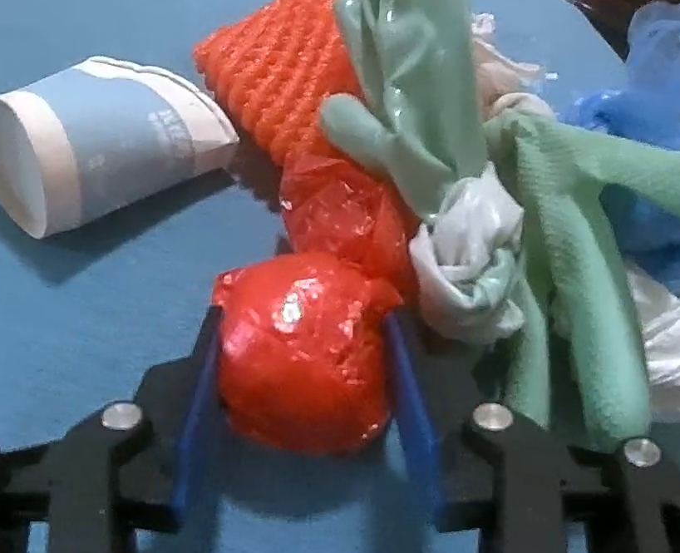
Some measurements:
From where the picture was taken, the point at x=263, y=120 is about 18.2 centimetres away.
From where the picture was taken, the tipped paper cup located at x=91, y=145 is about 15.1 centimetres away.
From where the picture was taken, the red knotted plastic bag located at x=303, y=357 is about 11.1 centimetres away.
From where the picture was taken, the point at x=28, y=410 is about 12.9 centimetres away.
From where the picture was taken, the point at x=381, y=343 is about 11.9 centimetres away.
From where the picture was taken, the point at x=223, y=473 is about 13.2 centimetres away.
